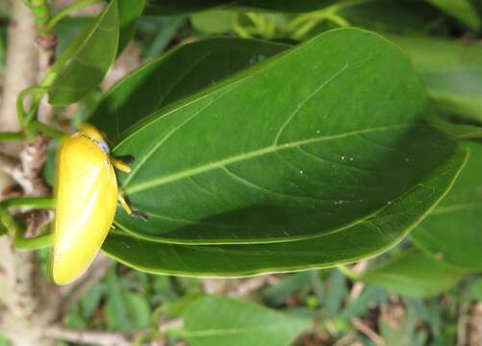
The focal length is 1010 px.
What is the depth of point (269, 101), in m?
0.098
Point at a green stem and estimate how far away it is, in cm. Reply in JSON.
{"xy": [34, 105], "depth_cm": 11.0}
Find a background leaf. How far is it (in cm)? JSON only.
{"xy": [291, 252], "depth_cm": 9.4}
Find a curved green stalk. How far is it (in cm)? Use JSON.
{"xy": [34, 242], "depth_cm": 10.3}
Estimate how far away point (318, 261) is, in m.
0.091
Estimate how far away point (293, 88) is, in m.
0.097
